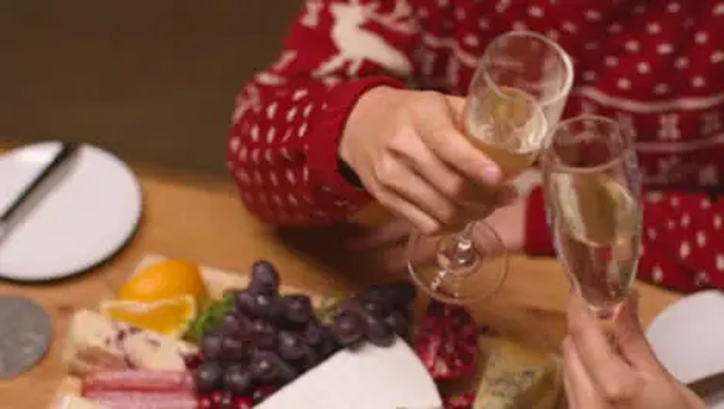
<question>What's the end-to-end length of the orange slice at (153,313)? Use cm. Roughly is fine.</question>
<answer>7cm.</answer>
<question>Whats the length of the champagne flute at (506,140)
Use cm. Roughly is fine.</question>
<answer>18cm.</answer>
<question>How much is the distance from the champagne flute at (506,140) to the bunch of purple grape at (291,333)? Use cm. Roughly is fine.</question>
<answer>22cm.</answer>
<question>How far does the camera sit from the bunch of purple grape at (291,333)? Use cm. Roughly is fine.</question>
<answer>110cm.</answer>
